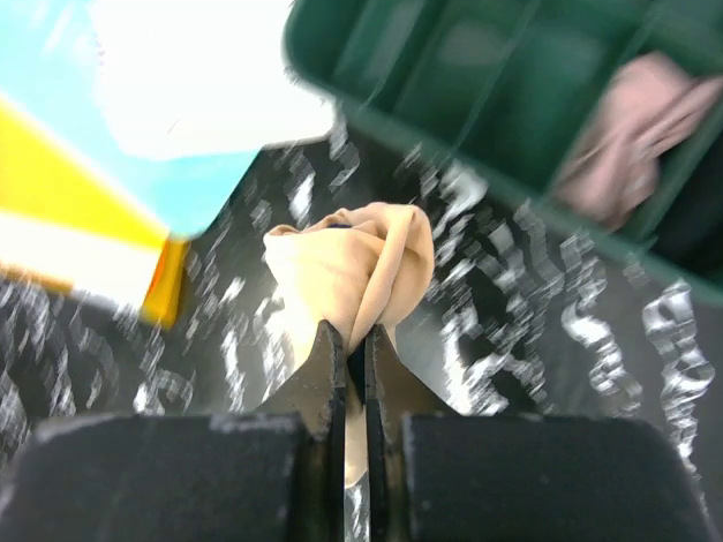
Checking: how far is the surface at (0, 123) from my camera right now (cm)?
39.9cm
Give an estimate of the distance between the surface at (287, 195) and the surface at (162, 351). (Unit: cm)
18.6cm
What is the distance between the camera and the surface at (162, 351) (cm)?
40.9cm
